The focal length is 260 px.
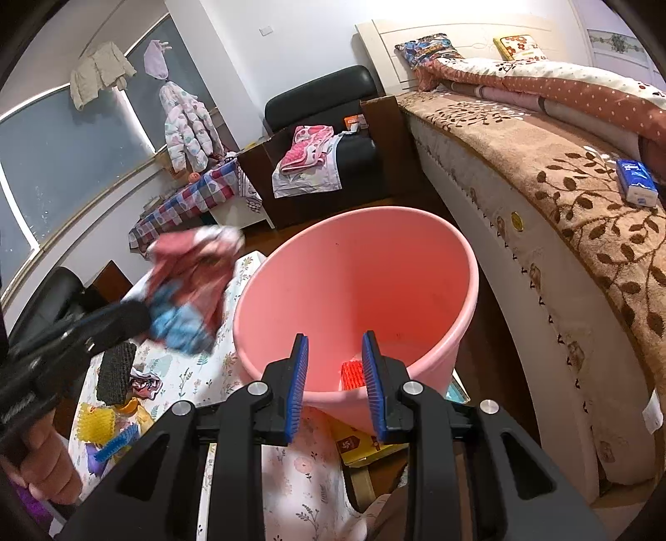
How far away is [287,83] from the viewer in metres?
1.520

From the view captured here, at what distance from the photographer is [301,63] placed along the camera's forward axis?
55.65 inches

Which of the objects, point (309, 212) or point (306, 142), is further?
point (309, 212)

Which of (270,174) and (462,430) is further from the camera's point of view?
(270,174)

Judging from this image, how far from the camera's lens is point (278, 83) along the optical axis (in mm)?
1518

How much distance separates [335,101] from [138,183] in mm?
1889

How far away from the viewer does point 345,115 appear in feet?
4.641

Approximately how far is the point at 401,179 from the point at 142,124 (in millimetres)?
2559

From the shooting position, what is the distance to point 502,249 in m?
0.474

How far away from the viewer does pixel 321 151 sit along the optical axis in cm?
120.7

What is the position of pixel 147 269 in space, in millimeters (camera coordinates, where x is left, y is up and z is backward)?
(1662, 35, -1833)

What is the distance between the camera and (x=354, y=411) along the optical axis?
0.155 metres

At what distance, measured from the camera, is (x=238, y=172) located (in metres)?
1.333

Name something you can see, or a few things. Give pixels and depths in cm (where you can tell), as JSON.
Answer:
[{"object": "black sponge", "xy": [116, 372]}, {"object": "yellow spiky ball", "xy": [96, 424]}, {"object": "wrapper", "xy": [192, 283], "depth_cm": 12.6}, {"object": "floral-covered table", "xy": [187, 374], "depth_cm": 25.5}]

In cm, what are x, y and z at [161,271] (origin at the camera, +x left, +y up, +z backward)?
(9.3, 0.1, -11.4)

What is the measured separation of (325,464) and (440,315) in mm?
224

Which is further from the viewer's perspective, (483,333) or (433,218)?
(483,333)

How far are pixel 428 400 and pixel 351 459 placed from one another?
0.316m
